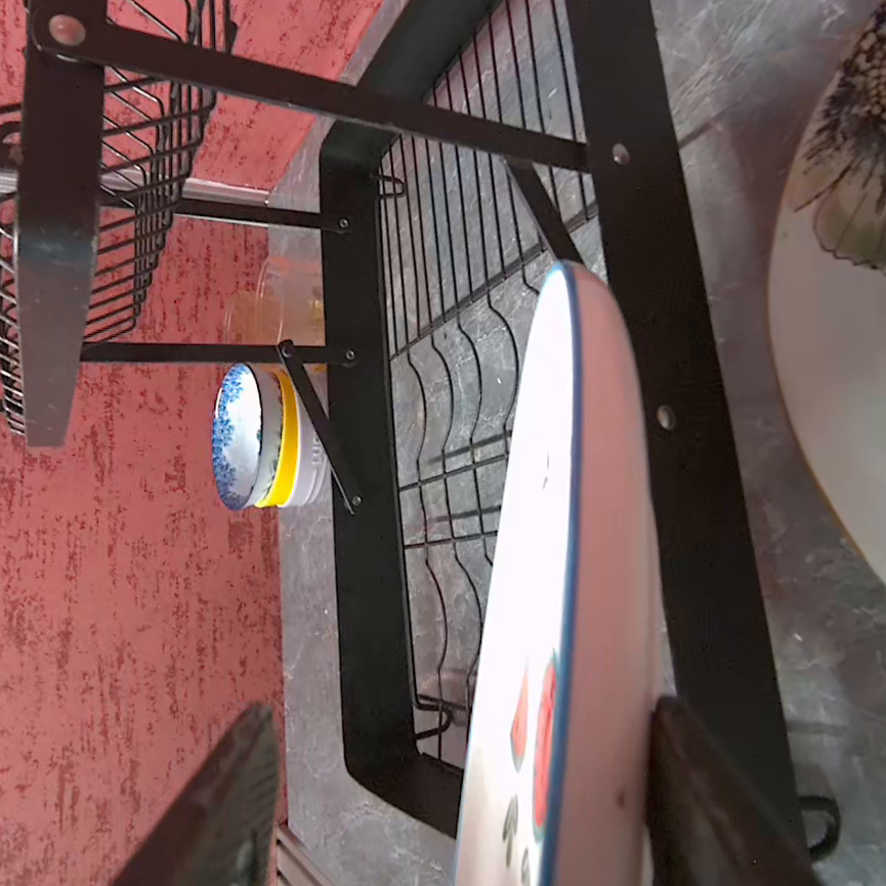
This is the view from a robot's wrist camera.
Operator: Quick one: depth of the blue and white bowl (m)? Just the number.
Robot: 0.571
